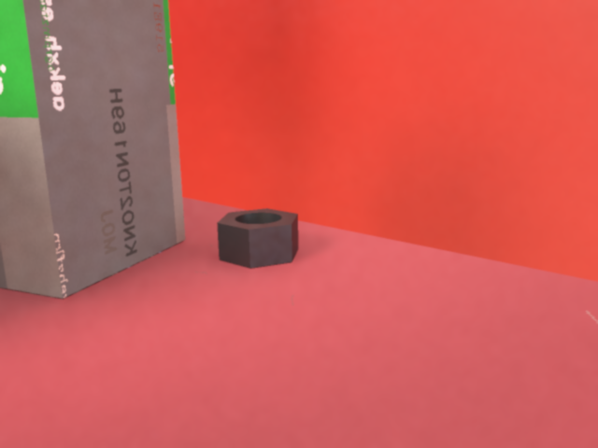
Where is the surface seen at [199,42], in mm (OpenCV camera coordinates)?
(-111, -203, 639)

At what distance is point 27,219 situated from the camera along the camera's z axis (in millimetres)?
162

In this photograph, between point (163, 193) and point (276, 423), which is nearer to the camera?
point (276, 423)

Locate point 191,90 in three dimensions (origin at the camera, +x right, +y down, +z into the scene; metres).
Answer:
(-0.126, -0.156, 0.665)

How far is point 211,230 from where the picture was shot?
9.30 inches

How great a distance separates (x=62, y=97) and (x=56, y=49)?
0.013m

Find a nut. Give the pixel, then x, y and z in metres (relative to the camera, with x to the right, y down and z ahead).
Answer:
[258,238], at (-0.013, 0.005, 0.187)

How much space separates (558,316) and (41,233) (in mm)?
143

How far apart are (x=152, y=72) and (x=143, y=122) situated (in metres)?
0.018

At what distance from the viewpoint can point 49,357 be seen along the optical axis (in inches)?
5.18

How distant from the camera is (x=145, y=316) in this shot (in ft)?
0.502

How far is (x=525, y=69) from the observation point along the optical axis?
415 mm

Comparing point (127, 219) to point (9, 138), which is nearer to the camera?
point (9, 138)

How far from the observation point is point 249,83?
601 millimetres

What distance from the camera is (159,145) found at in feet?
0.657

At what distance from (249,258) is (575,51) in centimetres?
31.6

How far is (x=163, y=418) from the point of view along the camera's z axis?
0.353ft

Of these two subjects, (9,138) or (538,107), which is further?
(538,107)
